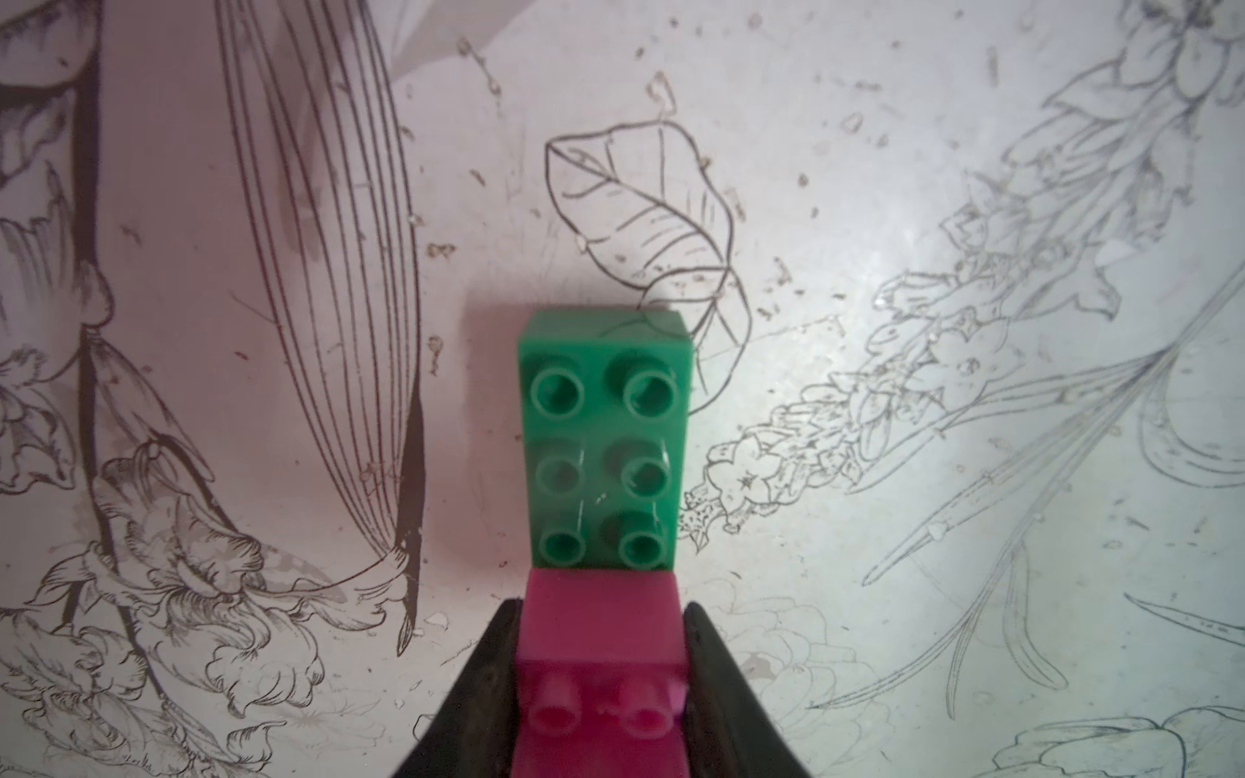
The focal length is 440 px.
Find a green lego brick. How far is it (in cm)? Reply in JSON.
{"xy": [603, 360], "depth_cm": 7.9}
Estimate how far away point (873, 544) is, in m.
0.12
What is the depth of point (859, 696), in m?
0.15
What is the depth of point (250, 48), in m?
0.08
